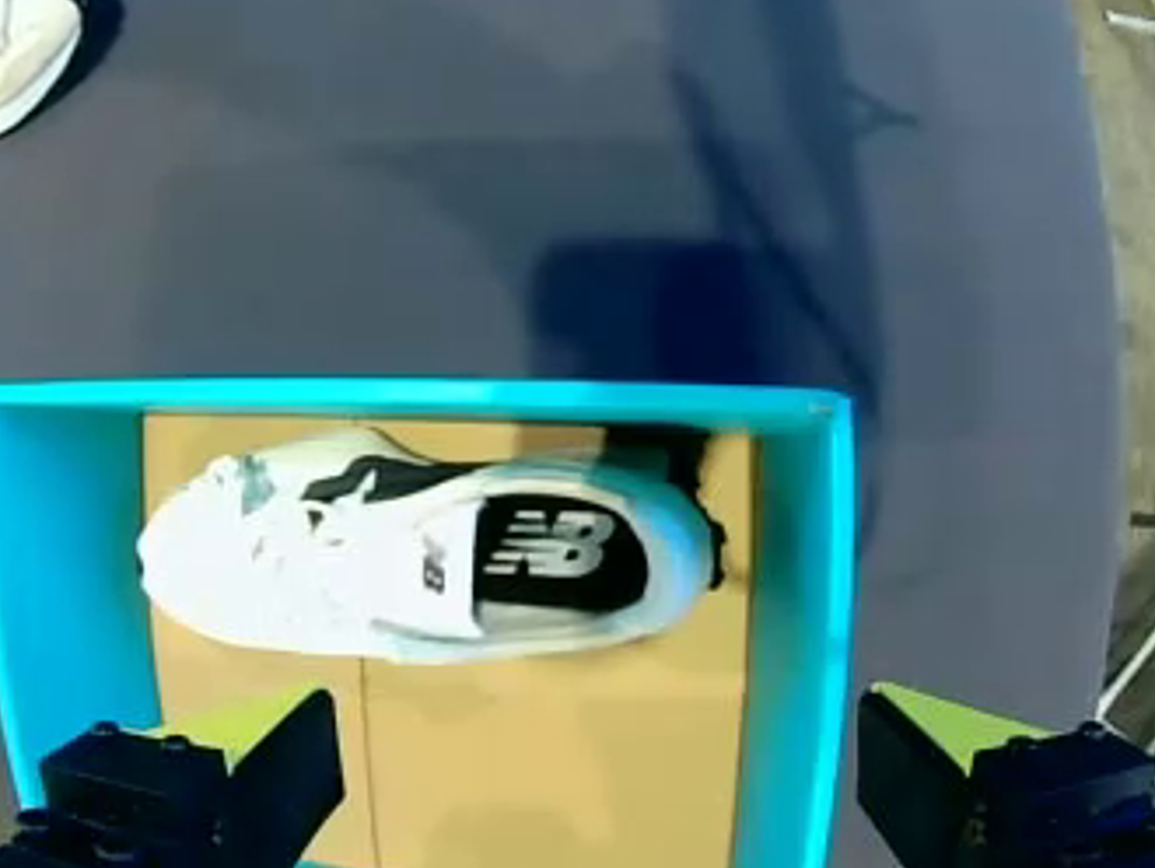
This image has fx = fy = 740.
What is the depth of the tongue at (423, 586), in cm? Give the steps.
Actual size ≈ 4.3 cm
Edges: (422, 527), (425, 636)
Apparent size = √((425 - 422)² + (636 - 527)²) = 109 px
Depth = focal length × actual size / apparent size = 740 × 4.3 / 109 = 29.2 cm
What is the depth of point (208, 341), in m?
0.392
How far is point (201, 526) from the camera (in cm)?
31.0
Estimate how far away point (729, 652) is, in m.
0.378
